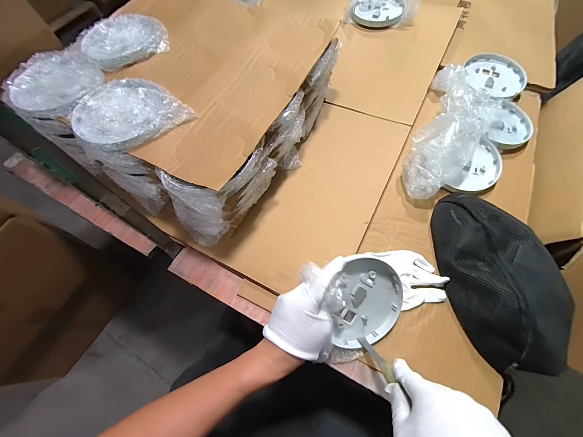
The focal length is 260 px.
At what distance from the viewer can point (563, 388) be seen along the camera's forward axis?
0.86 meters

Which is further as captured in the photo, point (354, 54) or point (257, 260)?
point (354, 54)

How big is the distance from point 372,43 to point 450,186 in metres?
0.43

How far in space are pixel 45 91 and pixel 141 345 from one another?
906 mm

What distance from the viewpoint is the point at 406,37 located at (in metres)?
0.65

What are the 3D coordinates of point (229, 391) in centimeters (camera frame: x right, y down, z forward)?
(-7.3, 20.6, 30.5)

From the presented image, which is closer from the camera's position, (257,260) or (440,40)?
(257,260)

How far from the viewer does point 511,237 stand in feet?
1.30

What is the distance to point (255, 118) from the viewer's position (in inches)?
15.43

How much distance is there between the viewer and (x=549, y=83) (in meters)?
0.59

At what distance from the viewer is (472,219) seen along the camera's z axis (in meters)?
0.41

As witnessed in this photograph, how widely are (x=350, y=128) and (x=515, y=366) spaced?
0.48m

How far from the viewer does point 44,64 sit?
0.43 meters

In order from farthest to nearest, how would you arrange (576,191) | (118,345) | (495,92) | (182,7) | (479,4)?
(118,345), (479,4), (495,92), (182,7), (576,191)

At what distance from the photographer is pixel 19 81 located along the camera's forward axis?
16.16 inches

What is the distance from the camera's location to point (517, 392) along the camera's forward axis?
91.2 centimetres

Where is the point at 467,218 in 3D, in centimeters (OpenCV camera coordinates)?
(28.5, 0.1, 41.5)

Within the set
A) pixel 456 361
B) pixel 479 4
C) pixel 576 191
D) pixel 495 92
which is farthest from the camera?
pixel 479 4

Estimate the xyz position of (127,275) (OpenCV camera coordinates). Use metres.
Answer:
(-0.646, 0.225, 1.007)

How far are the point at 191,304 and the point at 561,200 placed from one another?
1.14 m

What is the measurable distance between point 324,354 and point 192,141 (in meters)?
0.36

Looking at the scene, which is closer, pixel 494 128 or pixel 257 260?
pixel 257 260

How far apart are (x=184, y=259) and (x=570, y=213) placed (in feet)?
2.12
